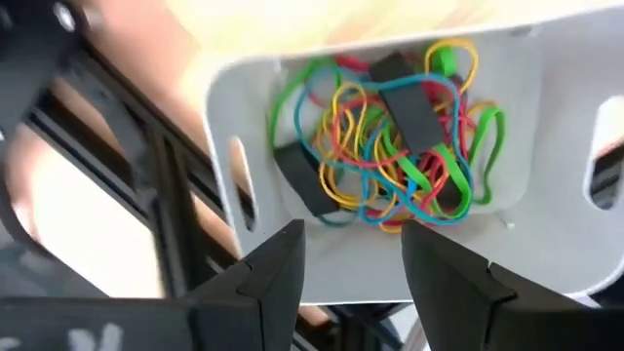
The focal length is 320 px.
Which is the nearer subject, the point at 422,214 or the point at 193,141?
the point at 422,214

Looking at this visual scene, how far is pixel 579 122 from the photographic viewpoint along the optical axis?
0.551ft

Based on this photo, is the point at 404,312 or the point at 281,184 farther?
the point at 404,312

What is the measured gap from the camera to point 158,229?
17.9 centimetres

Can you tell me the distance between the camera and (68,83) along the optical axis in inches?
8.04

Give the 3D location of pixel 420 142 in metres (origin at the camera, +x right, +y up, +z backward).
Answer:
(0.059, 0.020, -0.175)

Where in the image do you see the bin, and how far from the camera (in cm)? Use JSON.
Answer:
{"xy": [546, 127], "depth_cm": 19.7}

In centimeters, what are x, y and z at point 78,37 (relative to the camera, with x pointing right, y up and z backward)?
(-14.8, 8.9, -19.5)

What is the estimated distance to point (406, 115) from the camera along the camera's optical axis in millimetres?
171

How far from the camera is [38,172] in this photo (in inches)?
10.20

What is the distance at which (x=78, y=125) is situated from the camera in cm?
23.1

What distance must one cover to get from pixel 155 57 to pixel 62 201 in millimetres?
158

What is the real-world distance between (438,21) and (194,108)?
0.565ft

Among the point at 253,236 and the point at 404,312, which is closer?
the point at 253,236

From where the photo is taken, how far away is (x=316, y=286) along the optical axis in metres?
0.186

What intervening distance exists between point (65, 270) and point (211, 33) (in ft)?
0.873

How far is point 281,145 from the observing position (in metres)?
0.227

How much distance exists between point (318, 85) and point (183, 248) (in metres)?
0.130
